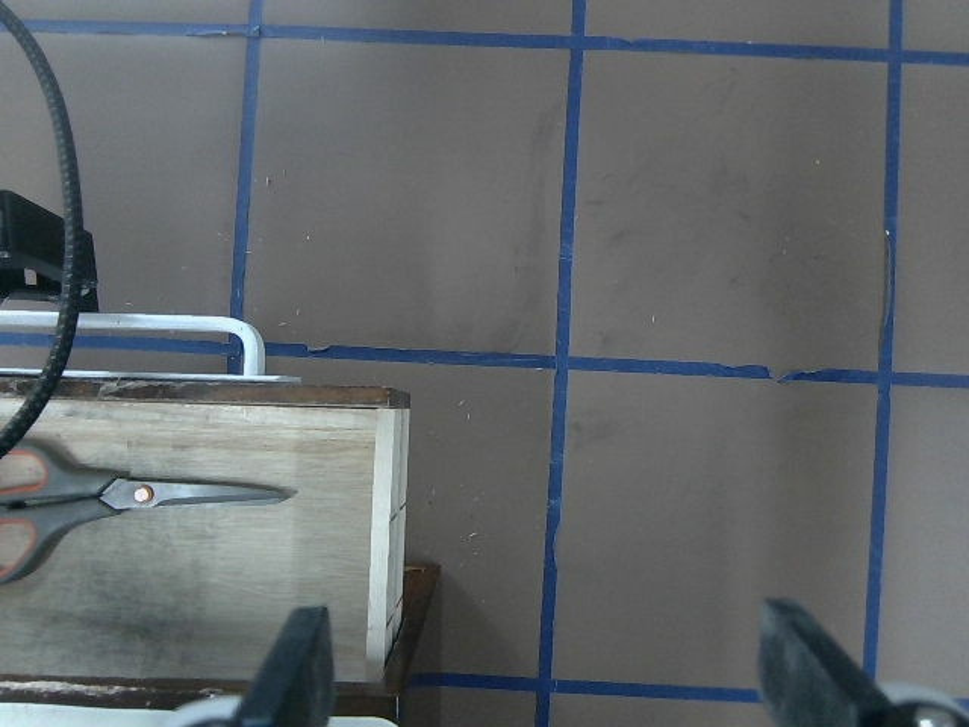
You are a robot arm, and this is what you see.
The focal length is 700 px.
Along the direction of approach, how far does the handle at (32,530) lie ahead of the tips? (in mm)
About 181 millimetres
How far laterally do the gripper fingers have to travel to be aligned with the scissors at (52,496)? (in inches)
Left by 9.0 inches
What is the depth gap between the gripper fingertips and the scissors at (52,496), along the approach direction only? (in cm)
About 18.2 centimetres
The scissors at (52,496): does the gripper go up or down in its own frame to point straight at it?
Down
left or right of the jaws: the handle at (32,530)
Left
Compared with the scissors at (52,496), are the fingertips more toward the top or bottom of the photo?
Bottom
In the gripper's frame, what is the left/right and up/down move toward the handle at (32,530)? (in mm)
Left by 240 millimetres and down by 44 millimetres
